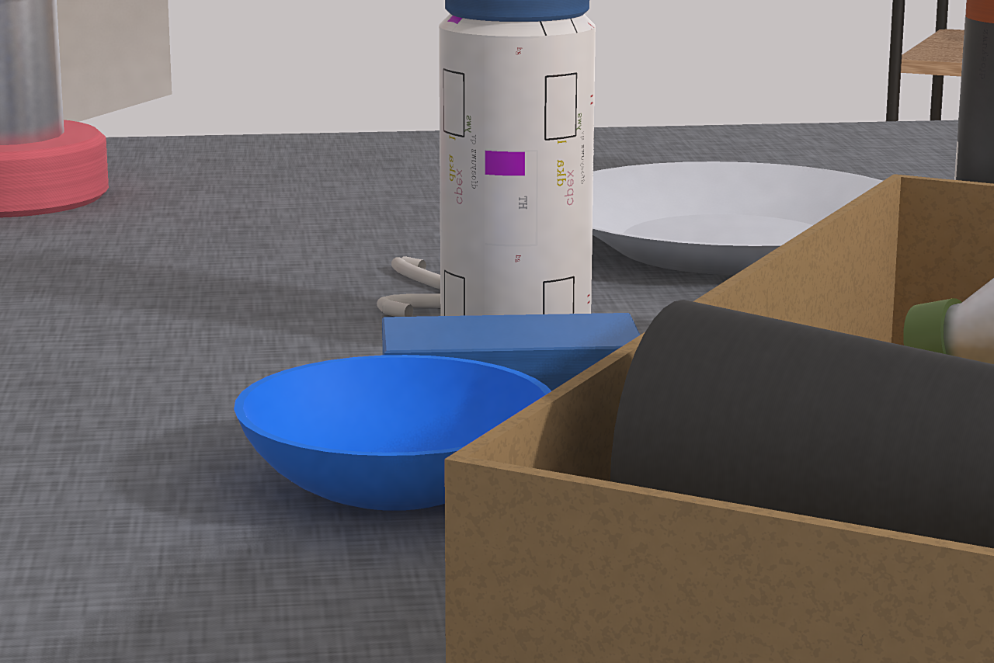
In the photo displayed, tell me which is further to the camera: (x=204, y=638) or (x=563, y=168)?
(x=563, y=168)

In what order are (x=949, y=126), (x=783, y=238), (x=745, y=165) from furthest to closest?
(x=949, y=126)
(x=745, y=165)
(x=783, y=238)

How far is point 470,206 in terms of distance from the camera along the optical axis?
32.19 inches

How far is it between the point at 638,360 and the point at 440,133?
0.319 m

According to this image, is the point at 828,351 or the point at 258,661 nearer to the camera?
the point at 828,351

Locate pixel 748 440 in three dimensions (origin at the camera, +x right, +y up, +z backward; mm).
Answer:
(63, -27, -511)

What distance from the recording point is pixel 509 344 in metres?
0.756

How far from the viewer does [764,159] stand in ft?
4.043

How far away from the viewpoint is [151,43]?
603.3 centimetres

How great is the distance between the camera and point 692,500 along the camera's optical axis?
470mm

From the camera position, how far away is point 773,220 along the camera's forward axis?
1.060 m

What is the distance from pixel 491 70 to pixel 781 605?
0.378 m

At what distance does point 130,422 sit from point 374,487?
0.488ft

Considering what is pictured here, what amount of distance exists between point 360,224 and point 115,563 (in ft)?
1.499

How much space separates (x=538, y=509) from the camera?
1.600ft

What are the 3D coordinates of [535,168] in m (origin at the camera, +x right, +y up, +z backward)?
(0.015, 0.065, -0.808)

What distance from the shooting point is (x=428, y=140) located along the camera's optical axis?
128.9 cm

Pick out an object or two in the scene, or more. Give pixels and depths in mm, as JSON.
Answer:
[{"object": "bowl", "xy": [378, 422], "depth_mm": 727}, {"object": "jar", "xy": [516, 157], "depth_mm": 806}]
